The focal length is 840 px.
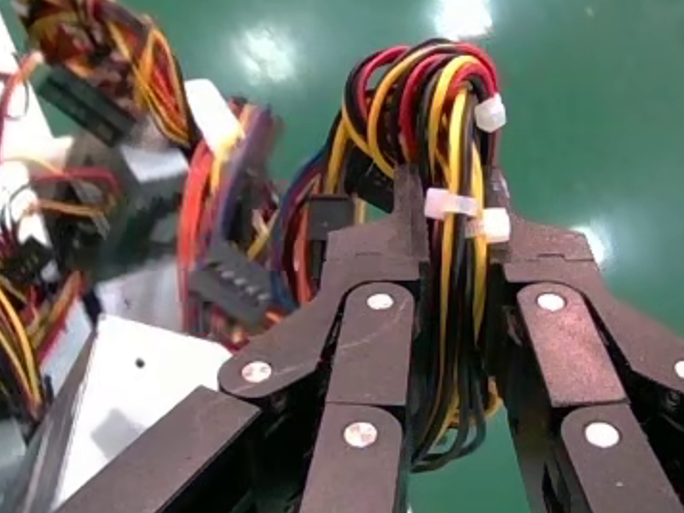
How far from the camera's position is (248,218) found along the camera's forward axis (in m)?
0.465

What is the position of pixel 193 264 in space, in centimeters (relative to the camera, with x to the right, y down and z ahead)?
(-7.4, 0.3, 42.8)

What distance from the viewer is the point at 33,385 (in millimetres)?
366

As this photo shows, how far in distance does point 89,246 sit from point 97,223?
1.5 cm

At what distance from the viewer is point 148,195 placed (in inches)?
18.77

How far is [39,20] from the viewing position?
47.3 cm

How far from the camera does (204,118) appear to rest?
50.7 cm

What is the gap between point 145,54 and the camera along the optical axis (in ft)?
1.482

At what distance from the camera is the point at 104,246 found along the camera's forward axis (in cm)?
48.5

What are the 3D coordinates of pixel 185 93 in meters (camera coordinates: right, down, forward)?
(-0.089, -0.094, 0.479)

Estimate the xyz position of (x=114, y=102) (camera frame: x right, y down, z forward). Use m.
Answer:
(-0.124, -0.085, 0.461)

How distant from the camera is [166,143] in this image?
479 millimetres

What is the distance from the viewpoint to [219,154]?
0.466 metres
